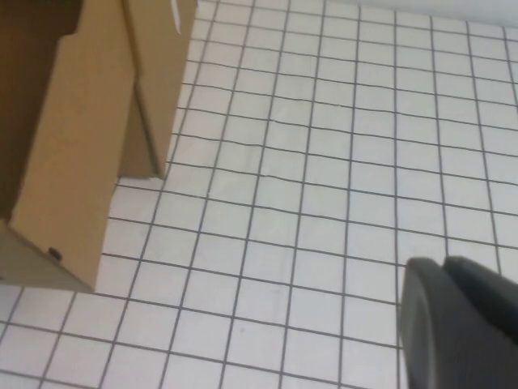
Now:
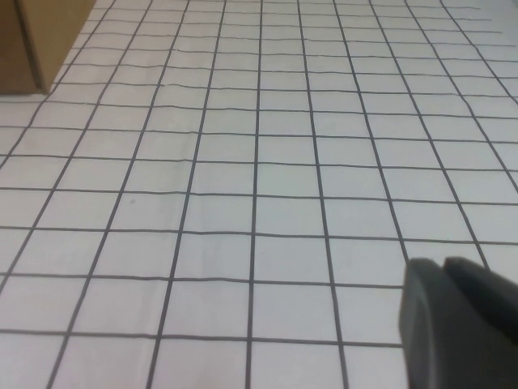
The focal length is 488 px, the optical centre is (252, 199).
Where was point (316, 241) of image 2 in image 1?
out of view
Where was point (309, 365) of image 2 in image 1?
out of view
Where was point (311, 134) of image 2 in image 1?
[392, 260]
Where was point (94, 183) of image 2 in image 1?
[211, 305]
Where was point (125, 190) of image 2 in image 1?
[236, 315]
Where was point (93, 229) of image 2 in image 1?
[214, 361]
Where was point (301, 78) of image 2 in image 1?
[389, 175]
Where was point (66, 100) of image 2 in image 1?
[180, 191]
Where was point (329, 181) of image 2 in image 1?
hidden
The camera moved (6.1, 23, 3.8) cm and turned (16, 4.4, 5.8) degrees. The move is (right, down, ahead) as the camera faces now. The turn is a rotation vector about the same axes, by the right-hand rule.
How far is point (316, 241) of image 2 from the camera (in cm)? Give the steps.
Match in image 1: out of view, so can't triangulate
Depth ≈ 31.6 cm
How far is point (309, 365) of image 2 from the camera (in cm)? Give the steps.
Match in image 1: out of view, so can't triangulate
Depth ≈ 24.7 cm
